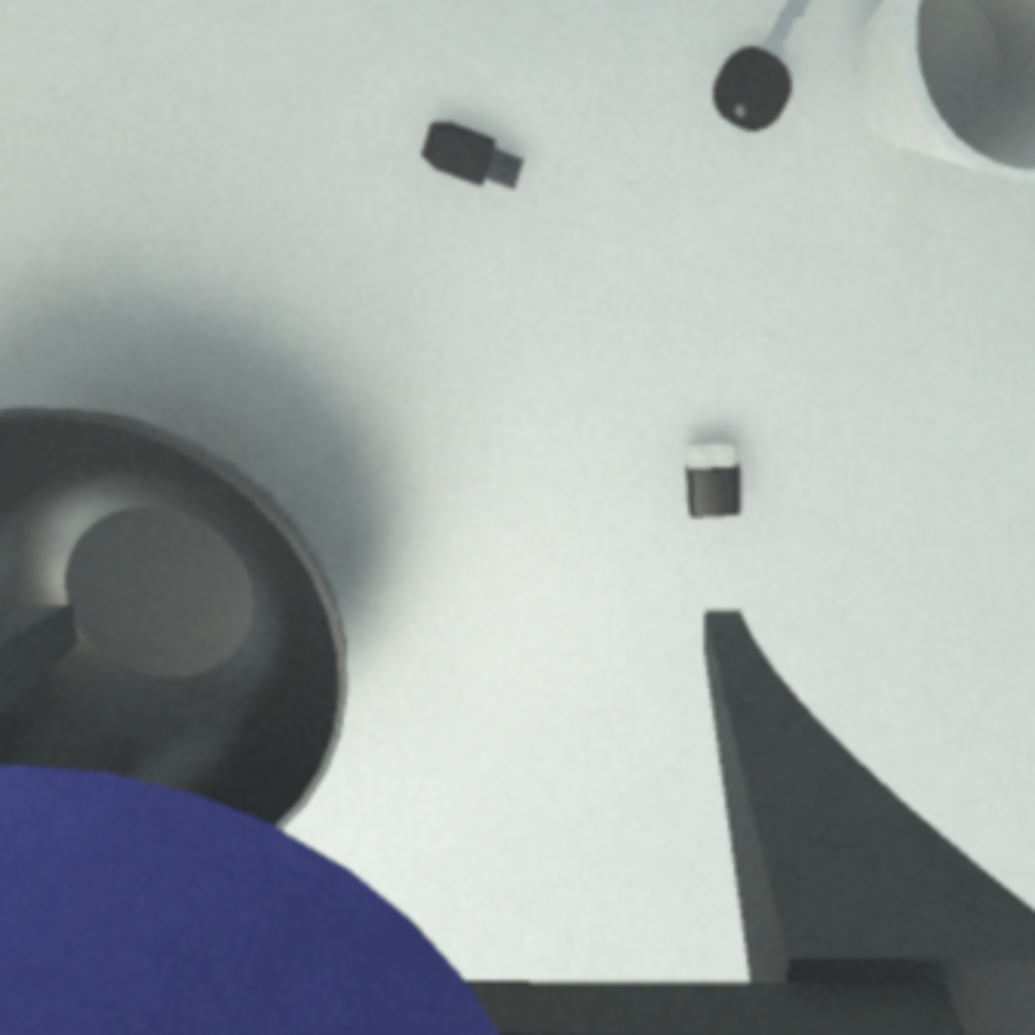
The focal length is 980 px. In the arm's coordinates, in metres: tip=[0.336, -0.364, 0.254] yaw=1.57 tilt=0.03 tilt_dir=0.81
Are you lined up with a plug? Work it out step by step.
Plug: pixel (468, 155)
Where the gripper would land: (518, 367)
Offset right in the image: about -0.016 m
Offset up in the image: about 0.081 m
Image right, in the arm's axes = (cos(yaw), sin(yaw)) = (cos(1.57), sin(1.57)) = (0.001, 1.000)
Image up, in the arm's axes = (-sin(yaw), cos(yaw)) = (-1.000, 0.001)
Move = offset right * image right + offset up * image up = -0.016 * (0.001, 1.000) + 0.081 * (-1.000, 0.001) = (-0.081, -0.016) m
Target = tip + move = (0.336, -0.364) + (-0.081, -0.016) = (0.255, -0.380) m
Length of the move = sqrt((-0.081)^2 + (-0.016)^2) = 0.083 m
Lined up (within 0.02 m)? 0.083 >= 0.02, so no
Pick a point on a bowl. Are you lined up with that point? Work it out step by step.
Bowl: pixel (145, 581)
Where the gripper would land: (518, 367)
Offset right in the image: about -0.159 m
Offset up in the image: about -0.093 m
Image right, in the arm's axes = (cos(yaw), sin(yaw)) = (cos(1.57), sin(1.57)) = (0.001, 1.000)
Image up, in the arm's axes = (-sin(yaw), cos(yaw)) = (-1.000, 0.001)
Move = offset right * image right + offset up * image up = -0.159 * (0.001, 1.000) + (-0.093) * (-1.000, 0.001) = (0.093, -0.159) m
Target = tip + move = (0.336, -0.364) + (0.093, -0.159) = (0.429, -0.523) m
Length of the move = sqrt(0.093^2 + (-0.159)^2) = 0.184 m
Lined up (within 0.02 m)? 0.184 >= 0.02, so no
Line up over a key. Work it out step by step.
Key: pixel (760, 75)
Where the gripper would land: (518, 367)
Offset right in the image: about 0.092 m
Offset up in the image: about 0.110 m
Image right, in the arm's axes = (cos(yaw), sin(yaw)) = (cos(1.57), sin(1.57)) = (0.001, 1.000)
Image up, in the arm's axes = (-sin(yaw), cos(yaw)) = (-1.000, 0.001)
Move = offset right * image right + offset up * image up = 0.092 * (0.001, 1.000) + 0.110 * (-1.000, 0.001) = (-0.110, 0.092) m
Target = tip + move = (0.336, -0.364) + (-0.110, 0.092) = (0.226, -0.272) m
Length of the move = sqrt((-0.110)^2 + 0.092^2) = 0.143 m
Lined up before the move (within 0.02 m)? 0.143 >= 0.02, so no
